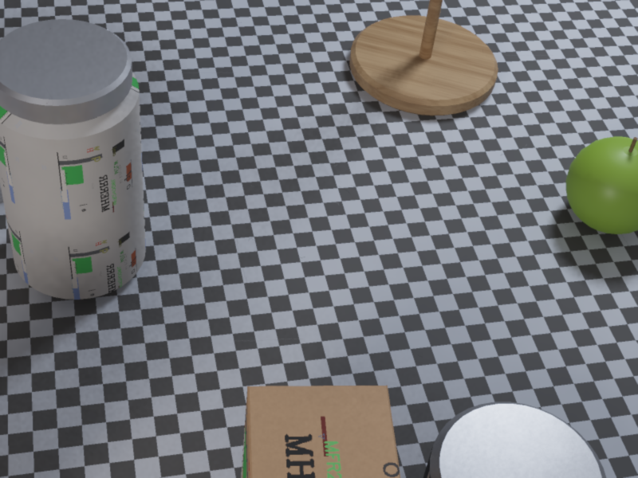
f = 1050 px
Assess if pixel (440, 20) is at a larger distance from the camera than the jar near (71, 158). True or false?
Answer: True
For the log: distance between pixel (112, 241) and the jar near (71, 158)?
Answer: 0.067 m
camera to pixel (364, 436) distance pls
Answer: 0.442 m
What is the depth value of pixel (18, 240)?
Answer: 0.557 m
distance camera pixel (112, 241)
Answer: 0.555 m
